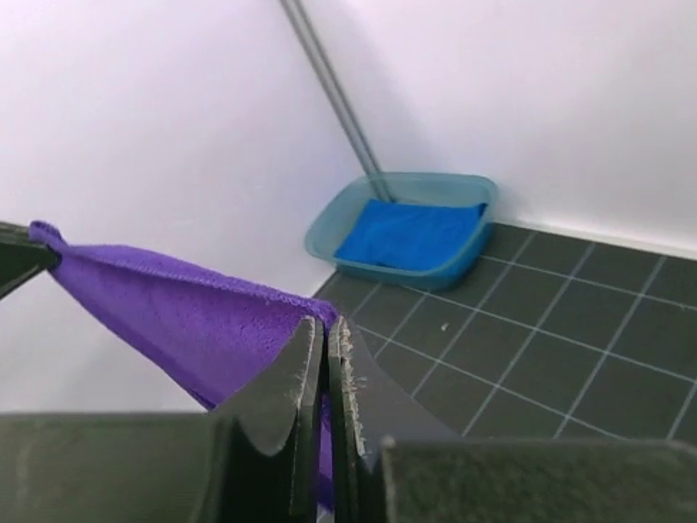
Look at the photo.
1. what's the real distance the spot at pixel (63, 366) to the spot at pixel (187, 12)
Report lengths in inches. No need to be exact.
~23in
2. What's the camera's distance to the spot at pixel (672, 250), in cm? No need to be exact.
~82cm
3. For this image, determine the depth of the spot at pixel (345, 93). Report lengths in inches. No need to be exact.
~43in
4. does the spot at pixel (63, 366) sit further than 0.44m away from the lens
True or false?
true
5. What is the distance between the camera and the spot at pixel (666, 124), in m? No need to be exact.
~0.70m
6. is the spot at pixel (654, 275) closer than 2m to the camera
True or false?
true
